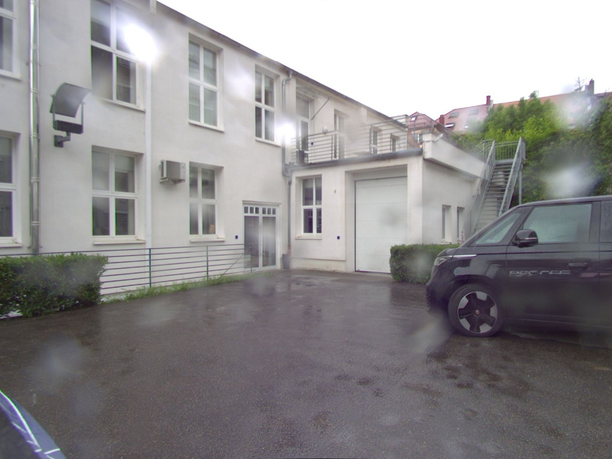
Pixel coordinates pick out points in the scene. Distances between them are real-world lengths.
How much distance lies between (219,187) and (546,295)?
1063 centimetres

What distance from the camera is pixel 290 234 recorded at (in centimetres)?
1542

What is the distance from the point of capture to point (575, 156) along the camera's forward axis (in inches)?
578

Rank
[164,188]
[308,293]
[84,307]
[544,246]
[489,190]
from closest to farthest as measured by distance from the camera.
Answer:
[544,246]
[84,307]
[164,188]
[308,293]
[489,190]

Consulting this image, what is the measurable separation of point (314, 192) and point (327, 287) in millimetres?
4736

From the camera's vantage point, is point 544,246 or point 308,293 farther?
point 308,293

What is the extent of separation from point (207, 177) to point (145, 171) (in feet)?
8.82

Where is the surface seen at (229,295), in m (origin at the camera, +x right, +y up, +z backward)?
(-2.63, -2.23, -13.37)

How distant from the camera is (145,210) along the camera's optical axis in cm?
1085

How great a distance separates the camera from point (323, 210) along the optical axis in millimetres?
14358

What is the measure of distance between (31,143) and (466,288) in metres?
9.36

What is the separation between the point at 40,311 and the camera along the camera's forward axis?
21.7ft

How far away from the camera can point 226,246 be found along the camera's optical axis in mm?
13157

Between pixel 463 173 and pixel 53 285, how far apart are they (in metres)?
14.0

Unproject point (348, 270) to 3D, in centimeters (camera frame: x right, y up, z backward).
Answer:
(156, -146, -1395)

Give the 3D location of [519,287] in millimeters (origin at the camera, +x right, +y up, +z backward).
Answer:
(2798, -739, -4874)

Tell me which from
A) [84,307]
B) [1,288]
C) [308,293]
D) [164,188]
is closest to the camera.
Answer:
[1,288]

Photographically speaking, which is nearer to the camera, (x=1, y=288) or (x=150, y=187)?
(x=1, y=288)

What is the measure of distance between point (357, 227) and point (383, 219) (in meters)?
1.09

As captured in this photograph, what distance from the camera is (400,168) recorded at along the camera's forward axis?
13040 millimetres

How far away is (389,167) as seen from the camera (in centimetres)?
1298

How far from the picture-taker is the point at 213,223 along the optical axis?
14310mm

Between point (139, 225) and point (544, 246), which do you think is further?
point (139, 225)
